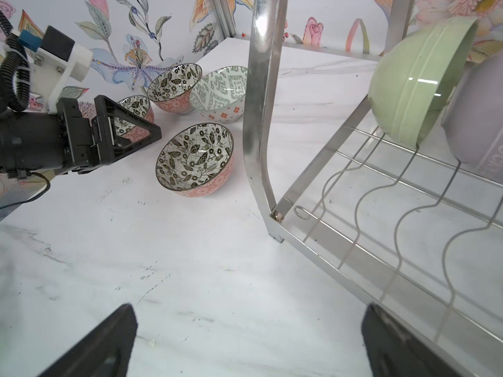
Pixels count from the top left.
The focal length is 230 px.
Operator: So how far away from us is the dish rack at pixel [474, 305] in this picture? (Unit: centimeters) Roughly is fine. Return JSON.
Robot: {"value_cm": 20}
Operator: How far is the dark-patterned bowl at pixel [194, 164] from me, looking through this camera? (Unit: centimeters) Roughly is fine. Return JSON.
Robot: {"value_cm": 38}
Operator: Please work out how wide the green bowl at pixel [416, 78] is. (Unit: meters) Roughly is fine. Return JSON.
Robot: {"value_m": 0.06}
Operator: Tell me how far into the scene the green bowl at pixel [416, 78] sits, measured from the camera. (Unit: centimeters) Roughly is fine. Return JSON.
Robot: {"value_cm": 20}
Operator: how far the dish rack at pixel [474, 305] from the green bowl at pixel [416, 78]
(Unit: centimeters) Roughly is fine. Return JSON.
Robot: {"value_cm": 19}
